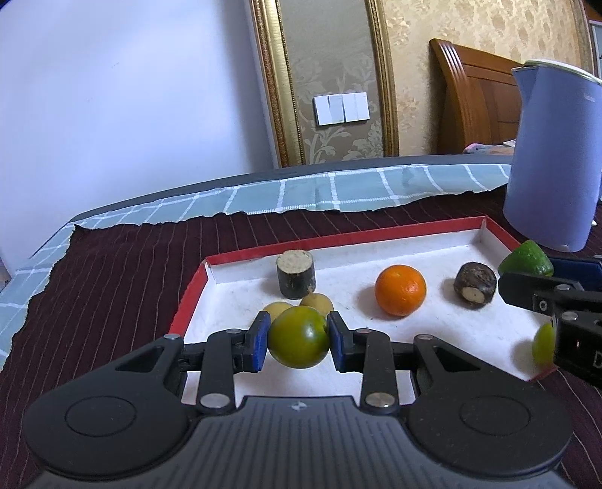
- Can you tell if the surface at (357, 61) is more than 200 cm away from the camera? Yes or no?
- No
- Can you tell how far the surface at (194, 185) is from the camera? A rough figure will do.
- 61 cm
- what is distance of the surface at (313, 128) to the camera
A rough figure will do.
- 78 cm
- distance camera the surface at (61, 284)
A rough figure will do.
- 34 cm
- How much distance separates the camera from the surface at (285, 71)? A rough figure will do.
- 66 cm
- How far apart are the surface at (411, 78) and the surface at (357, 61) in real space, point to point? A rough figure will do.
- 25 cm
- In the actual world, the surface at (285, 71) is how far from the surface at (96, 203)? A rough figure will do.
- 74 cm
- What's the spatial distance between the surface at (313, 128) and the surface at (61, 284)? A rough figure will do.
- 74 cm
